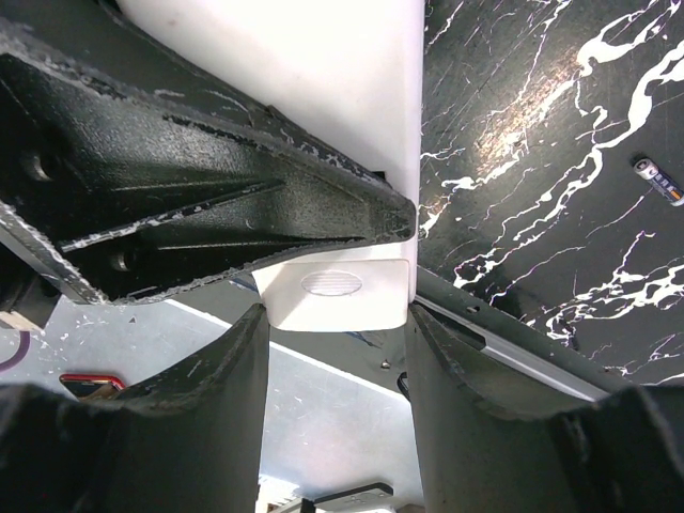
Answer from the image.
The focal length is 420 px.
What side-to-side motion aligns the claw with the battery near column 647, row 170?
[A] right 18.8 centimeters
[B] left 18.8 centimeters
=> [A] right 18.8 centimeters
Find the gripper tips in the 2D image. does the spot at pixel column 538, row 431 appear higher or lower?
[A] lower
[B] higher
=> [A] lower
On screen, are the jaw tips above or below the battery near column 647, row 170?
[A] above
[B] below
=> [B] below
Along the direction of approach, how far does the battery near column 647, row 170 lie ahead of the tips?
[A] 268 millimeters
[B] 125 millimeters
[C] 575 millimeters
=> [B] 125 millimeters
